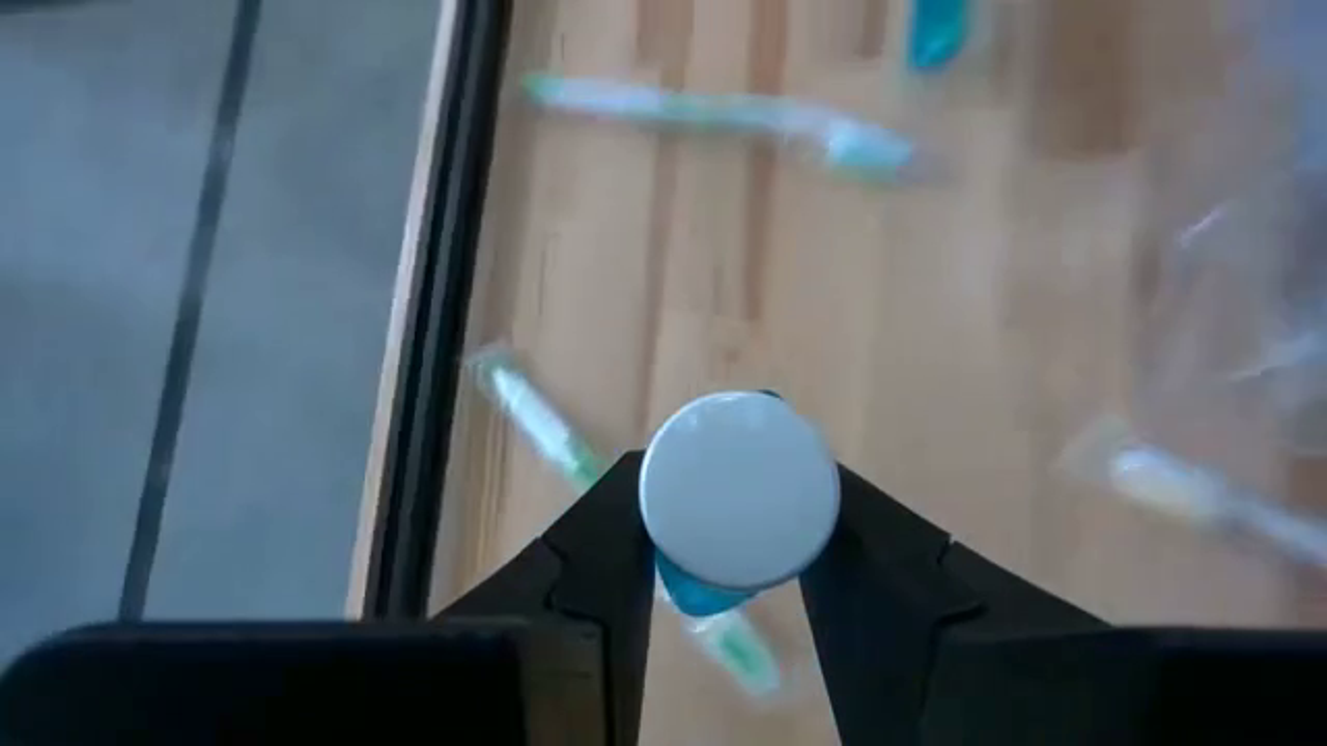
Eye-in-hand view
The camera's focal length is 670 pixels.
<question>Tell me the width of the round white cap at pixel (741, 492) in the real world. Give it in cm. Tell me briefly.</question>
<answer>Probably around 2.2 cm.</answer>
